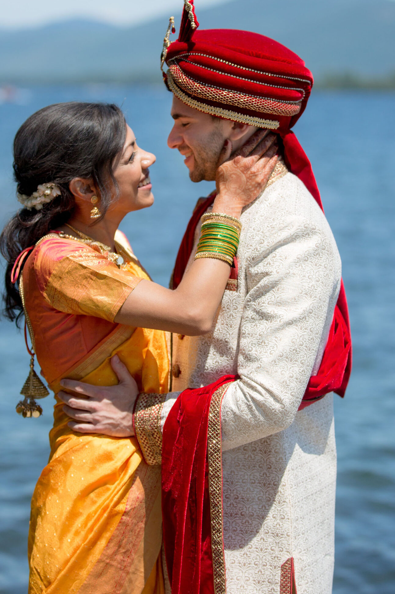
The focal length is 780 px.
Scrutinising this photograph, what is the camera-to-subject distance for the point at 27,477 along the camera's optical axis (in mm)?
5919

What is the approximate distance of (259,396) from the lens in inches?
79.8

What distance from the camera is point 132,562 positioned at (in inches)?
89.0

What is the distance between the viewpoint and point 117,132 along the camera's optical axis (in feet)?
7.65

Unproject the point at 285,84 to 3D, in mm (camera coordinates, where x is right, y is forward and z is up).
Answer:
(239, 2106, 577)

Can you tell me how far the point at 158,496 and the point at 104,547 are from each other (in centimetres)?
22

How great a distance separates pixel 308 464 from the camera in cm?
232

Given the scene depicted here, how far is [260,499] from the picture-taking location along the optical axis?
2.25 metres

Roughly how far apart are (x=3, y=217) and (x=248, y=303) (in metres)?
15.7

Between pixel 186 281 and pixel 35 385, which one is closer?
pixel 186 281

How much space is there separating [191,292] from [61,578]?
2.87ft

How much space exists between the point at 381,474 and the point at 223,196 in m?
4.53

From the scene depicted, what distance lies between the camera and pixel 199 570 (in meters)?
2.20

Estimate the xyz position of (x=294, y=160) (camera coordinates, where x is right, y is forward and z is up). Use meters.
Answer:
(0.29, 2.29, 0.40)

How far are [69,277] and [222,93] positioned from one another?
0.65 meters

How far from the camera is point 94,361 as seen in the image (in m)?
2.29

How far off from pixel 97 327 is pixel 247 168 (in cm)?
63

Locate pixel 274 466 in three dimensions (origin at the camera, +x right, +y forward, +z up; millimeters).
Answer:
(219, 2237, -479)

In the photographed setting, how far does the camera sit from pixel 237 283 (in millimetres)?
2165

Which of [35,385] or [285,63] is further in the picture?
[35,385]
